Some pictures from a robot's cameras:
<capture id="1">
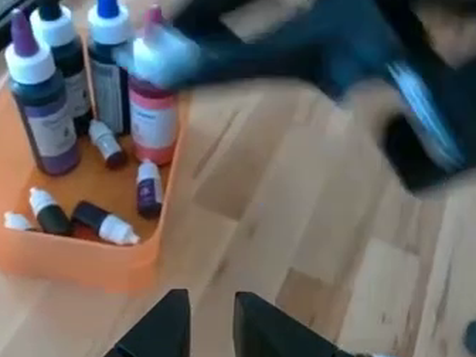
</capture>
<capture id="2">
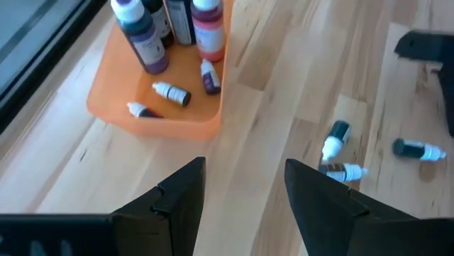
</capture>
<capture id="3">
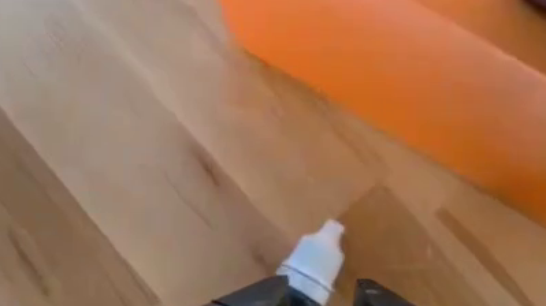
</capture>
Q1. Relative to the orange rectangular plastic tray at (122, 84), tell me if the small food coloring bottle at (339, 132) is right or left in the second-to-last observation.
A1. Right.

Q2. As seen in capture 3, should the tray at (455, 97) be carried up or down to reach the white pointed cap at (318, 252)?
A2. Down.

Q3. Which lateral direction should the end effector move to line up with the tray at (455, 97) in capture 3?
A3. Right.

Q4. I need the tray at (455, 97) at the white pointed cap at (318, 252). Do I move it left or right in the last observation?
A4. Left.

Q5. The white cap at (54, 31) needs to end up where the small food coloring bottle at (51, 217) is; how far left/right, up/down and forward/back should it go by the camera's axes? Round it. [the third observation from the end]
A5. 0 inches to the left; 5 inches down; 1 inch forward.

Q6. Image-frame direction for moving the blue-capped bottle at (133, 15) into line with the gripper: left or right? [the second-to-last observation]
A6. Right.

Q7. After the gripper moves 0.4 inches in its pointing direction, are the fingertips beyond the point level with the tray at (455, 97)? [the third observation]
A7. Nope.

